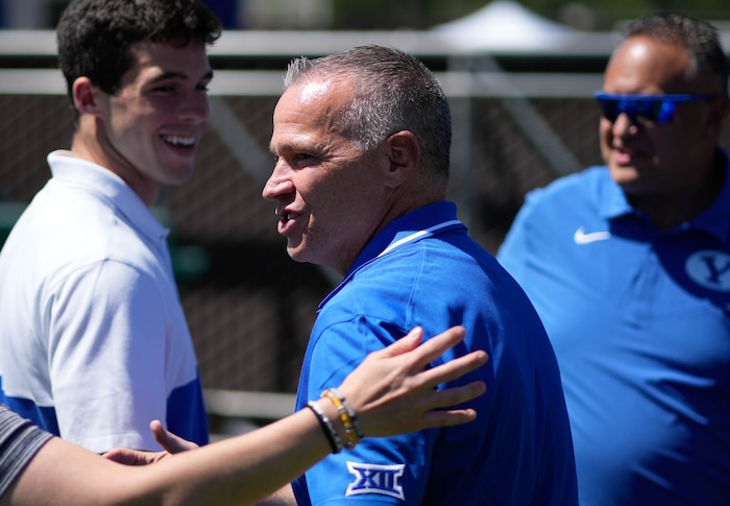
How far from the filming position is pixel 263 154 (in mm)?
13625

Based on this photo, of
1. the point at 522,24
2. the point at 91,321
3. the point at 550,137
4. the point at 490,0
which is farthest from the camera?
the point at 490,0

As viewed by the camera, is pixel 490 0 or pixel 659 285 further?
pixel 490 0

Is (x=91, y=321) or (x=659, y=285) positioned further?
(x=659, y=285)

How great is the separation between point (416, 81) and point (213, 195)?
1016 centimetres

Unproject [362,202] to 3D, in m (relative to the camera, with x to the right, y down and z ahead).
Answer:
(-0.01, -0.11, 4.21)

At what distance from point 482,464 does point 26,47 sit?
953 centimetres

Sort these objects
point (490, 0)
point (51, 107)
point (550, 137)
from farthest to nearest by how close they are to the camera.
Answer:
point (490, 0) > point (51, 107) > point (550, 137)

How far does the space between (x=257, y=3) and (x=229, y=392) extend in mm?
38590

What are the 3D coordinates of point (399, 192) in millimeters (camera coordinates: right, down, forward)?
(74, -129, 4227)

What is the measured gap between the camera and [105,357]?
15.6 feet

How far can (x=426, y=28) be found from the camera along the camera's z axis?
2667cm

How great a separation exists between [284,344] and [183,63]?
8041 mm

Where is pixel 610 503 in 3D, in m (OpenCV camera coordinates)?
(0.81, 0.83, 6.56)

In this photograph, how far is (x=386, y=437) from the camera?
3619 mm

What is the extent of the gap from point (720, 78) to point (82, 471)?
3.96m

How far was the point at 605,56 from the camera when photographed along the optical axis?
37.9 ft

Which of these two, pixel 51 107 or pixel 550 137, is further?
pixel 51 107

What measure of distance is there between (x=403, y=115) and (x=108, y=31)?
1.82 m

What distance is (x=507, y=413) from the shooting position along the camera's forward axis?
3.87m

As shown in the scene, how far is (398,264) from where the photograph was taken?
3.97m

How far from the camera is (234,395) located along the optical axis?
13.0m

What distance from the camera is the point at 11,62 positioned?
15117 mm
